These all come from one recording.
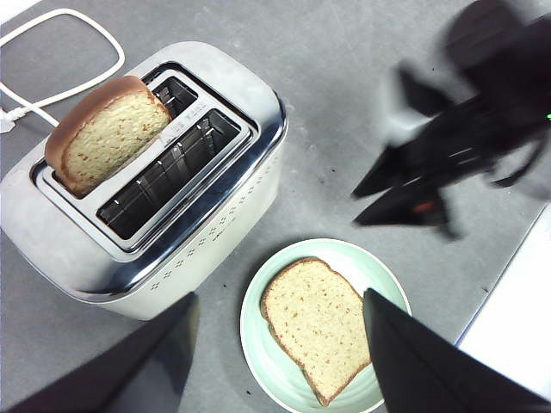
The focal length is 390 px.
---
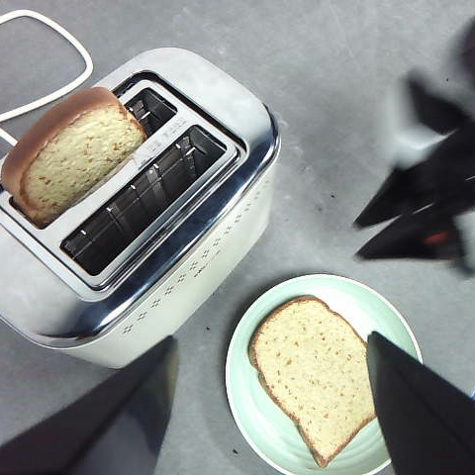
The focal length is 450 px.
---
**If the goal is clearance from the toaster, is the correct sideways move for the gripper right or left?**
right

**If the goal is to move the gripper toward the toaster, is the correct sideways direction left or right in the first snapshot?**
left

